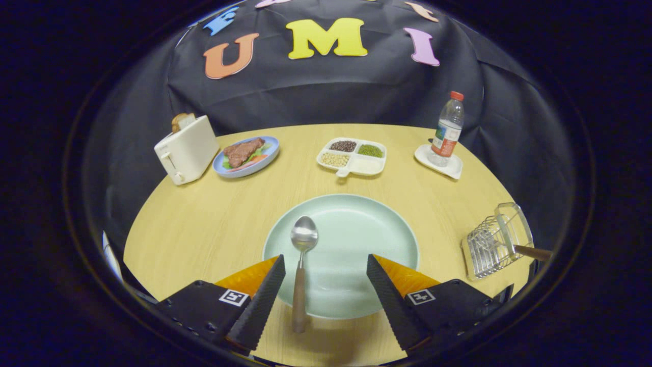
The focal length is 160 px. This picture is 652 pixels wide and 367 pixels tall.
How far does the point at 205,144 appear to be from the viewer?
14.44 inches

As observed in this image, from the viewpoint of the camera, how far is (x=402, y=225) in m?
0.21

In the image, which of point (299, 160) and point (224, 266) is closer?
point (224, 266)

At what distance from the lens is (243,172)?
1.119 feet

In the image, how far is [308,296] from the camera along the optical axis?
157mm

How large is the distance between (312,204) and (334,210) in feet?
0.12

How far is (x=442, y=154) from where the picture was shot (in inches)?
13.34

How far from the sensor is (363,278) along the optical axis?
0.576 feet

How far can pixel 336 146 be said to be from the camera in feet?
1.43

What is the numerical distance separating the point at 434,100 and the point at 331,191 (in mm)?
829

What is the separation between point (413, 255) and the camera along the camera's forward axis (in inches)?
6.94

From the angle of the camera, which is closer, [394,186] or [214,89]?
[394,186]

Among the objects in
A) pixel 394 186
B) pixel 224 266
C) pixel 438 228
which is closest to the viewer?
pixel 224 266

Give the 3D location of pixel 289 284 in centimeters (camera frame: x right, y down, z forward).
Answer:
(-5.0, 13.7, 16.5)

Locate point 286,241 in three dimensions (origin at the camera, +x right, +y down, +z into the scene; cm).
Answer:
(-6.3, 8.8, 21.8)

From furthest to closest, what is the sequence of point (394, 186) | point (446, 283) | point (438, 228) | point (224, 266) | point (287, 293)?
point (394, 186) → point (438, 228) → point (224, 266) → point (287, 293) → point (446, 283)

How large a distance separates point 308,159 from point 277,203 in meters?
0.17

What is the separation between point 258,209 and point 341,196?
153mm

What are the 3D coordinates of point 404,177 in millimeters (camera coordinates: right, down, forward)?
(164, -27, 337)

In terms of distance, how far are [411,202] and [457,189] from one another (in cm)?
14.6

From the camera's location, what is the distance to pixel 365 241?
22.0 centimetres

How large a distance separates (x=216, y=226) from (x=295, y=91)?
26.96 inches

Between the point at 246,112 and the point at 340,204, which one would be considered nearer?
the point at 340,204
